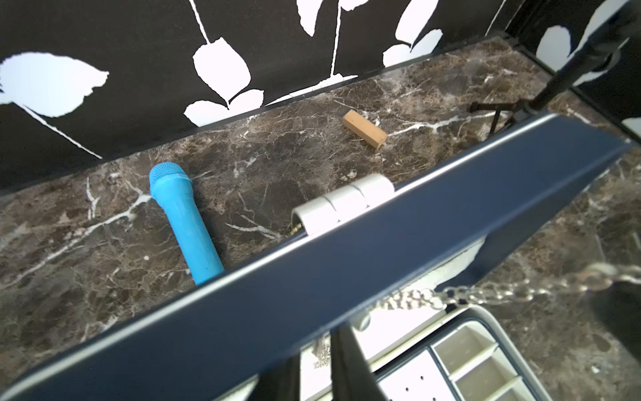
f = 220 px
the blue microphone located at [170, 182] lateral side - Left.
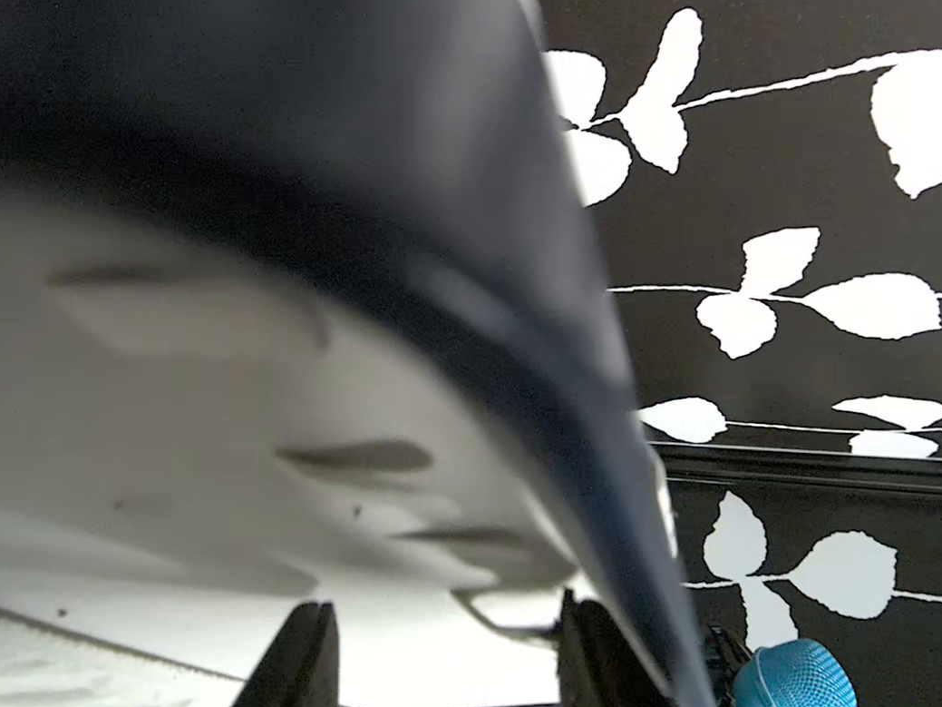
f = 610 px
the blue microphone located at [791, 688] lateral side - Right.
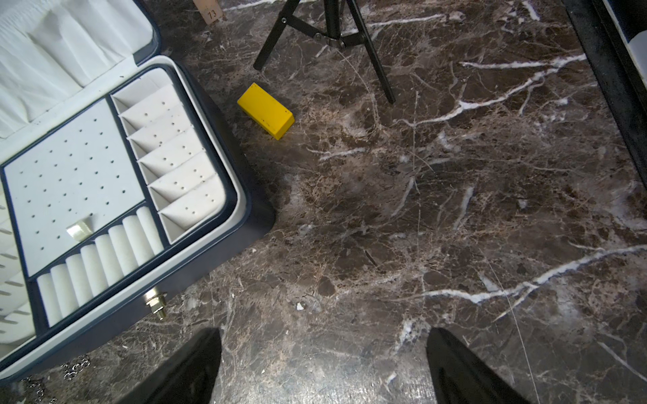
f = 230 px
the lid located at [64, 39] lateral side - Left.
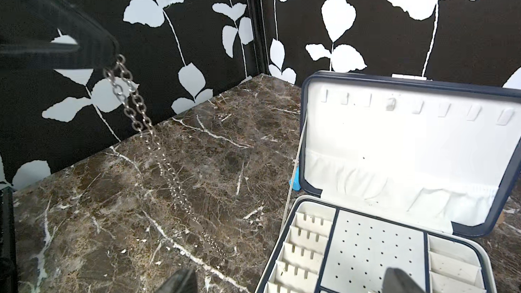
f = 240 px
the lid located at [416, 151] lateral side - Right.
